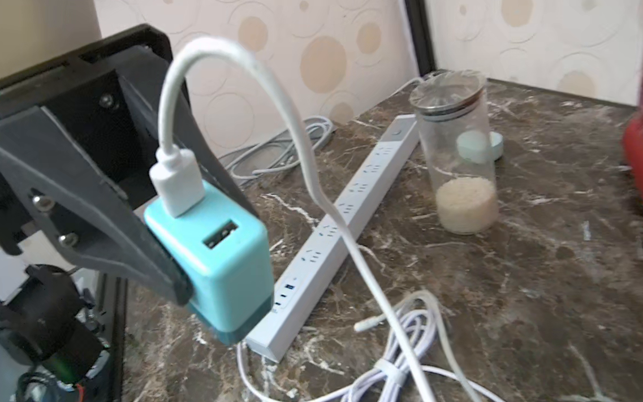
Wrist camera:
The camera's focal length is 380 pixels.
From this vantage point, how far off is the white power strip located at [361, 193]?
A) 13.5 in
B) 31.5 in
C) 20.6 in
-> C
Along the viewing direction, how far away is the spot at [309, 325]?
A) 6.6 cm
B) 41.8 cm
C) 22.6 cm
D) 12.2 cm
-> B
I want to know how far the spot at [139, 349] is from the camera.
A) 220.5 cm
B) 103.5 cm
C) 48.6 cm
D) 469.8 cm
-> C
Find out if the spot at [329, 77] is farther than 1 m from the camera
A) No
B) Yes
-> A
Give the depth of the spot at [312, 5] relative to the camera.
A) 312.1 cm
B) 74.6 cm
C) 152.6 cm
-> B
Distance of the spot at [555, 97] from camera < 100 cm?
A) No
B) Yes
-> B
